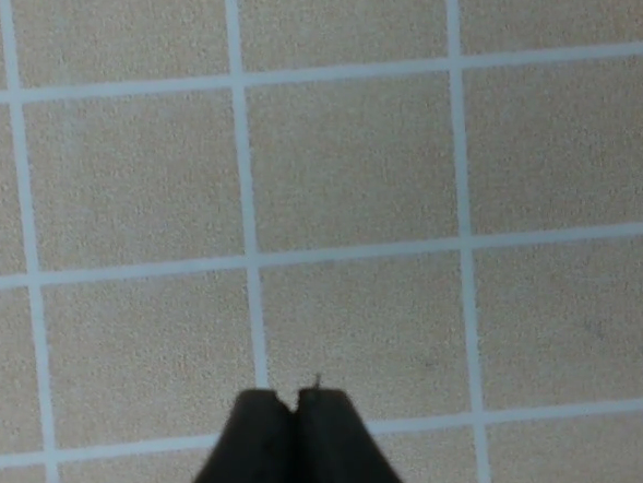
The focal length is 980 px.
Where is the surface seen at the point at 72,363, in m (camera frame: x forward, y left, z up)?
(0.208, 0.053, -0.026)

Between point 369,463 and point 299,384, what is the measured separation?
118 mm

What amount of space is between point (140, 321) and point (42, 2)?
6.9 cm

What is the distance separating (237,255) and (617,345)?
0.086 metres

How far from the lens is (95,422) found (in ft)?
0.691

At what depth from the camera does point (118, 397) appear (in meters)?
0.210

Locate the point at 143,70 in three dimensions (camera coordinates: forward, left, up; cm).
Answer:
(20.3, 3.7, 3.6)

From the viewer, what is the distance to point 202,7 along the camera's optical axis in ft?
0.666

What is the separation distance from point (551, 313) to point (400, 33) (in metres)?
0.069

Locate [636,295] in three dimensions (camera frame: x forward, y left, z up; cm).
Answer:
(22.0, -6.9, -1.2)

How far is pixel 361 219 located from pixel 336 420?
10.9cm

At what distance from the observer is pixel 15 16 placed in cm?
19.9

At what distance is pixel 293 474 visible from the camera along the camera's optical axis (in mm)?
97

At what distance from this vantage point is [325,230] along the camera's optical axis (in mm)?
211

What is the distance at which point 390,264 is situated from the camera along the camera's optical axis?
0.701ft

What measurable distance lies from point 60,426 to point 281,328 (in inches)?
2.03

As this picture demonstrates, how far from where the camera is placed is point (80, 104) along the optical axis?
202 mm

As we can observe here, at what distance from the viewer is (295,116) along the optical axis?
0.681ft
